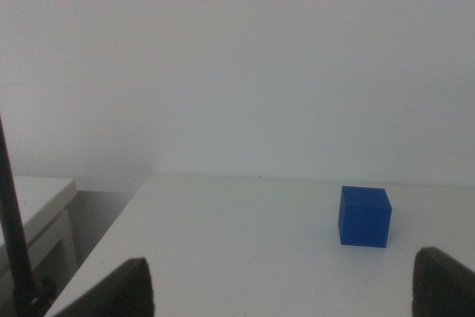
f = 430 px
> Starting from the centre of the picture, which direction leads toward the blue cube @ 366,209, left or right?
right
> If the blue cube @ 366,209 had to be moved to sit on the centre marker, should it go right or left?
left
